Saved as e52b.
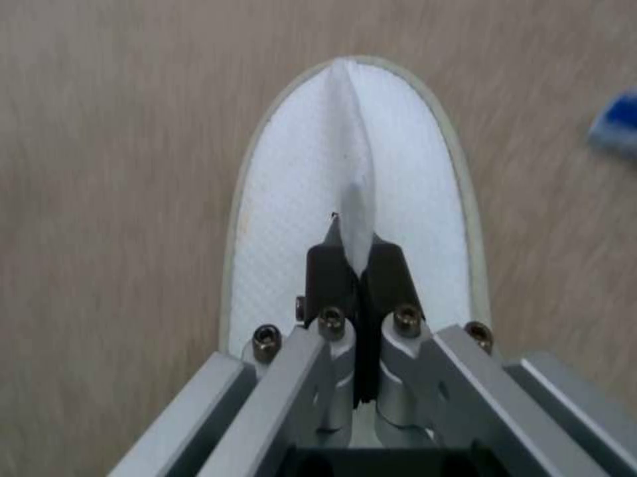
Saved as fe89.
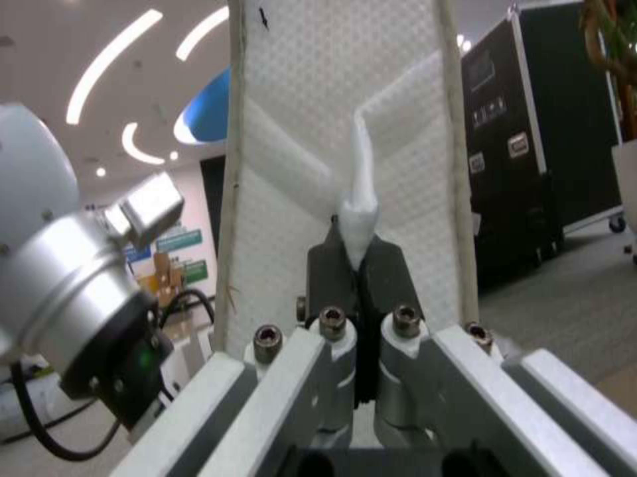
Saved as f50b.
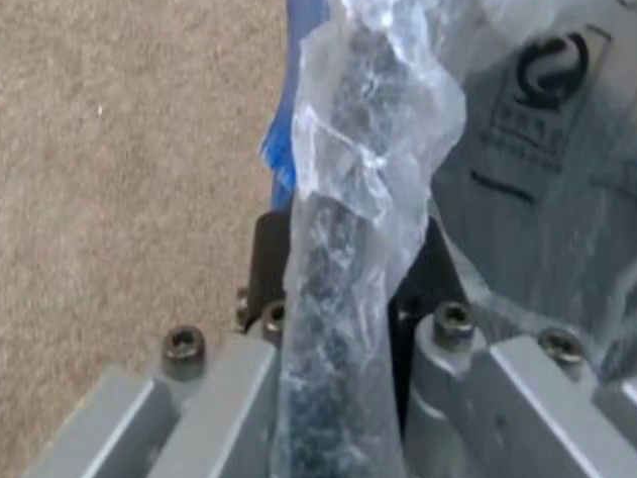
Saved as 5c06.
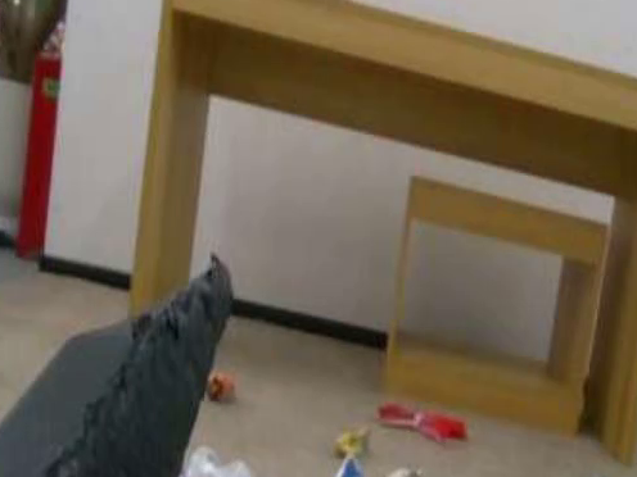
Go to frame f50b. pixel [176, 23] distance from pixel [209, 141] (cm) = 6.4
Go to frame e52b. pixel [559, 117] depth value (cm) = 22.6
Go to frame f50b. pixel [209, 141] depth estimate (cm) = 31.7
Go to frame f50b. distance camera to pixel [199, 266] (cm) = 31.7
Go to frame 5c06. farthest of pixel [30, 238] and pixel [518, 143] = pixel [30, 238]
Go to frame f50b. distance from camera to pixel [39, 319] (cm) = 30.3
